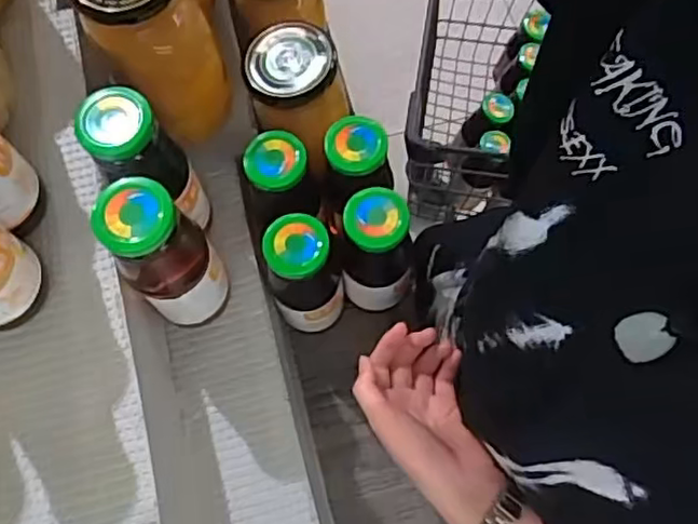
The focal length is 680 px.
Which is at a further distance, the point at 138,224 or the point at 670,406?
the point at 138,224

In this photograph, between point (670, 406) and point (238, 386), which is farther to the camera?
point (238, 386)

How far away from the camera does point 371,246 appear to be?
0.499m

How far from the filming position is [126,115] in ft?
1.398

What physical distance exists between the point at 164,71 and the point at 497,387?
0.331m

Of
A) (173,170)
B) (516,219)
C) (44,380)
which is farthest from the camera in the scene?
(173,170)

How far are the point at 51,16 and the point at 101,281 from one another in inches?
9.25

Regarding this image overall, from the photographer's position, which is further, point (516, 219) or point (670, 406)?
point (516, 219)

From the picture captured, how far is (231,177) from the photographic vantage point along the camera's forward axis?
60.1 centimetres

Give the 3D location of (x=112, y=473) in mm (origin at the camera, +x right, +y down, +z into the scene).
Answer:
(-147, 132, 418)

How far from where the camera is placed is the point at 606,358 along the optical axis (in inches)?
12.50

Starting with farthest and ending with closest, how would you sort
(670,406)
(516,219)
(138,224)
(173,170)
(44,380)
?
(173,170), (44,380), (138,224), (516,219), (670,406)

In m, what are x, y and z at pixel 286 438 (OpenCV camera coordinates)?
(-0.048, 0.135, 0.516)

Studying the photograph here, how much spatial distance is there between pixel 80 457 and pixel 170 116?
0.275 m

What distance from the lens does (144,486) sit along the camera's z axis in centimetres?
41.3

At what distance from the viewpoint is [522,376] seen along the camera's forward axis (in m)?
0.387

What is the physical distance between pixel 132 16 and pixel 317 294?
0.249 metres

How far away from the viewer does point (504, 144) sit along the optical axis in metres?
0.962

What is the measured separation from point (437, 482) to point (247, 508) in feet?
0.493

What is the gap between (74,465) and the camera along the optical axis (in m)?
0.421

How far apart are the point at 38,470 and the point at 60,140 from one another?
9.24 inches

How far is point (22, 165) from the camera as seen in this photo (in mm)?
445

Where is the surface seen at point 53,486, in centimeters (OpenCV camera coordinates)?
(-18.4, 14.0, 41.7)
